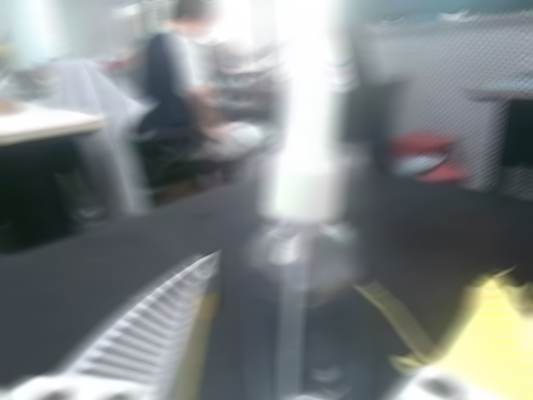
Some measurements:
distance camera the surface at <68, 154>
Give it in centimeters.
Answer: About 142.3cm.
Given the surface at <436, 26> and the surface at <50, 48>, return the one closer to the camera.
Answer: The surface at <436, 26>.
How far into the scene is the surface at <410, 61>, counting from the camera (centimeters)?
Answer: About 41.2cm.
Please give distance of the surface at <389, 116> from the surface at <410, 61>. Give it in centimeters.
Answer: About 7.4cm.
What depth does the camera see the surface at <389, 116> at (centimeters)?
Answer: About 46.8cm.
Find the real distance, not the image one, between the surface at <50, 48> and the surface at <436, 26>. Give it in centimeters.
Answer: About 260.2cm.
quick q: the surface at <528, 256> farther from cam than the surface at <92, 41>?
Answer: No.
